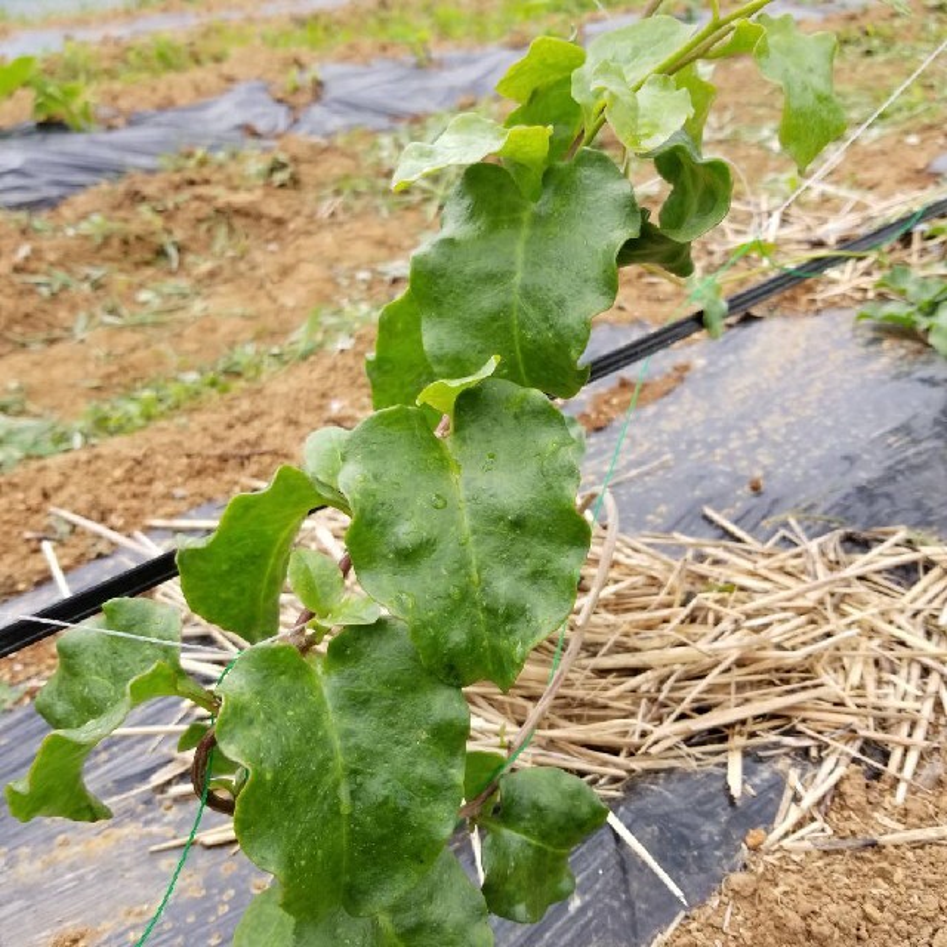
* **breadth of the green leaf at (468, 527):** 0.10 m.
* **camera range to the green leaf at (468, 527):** 0.64 m.
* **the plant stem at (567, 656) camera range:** 0.87 m.
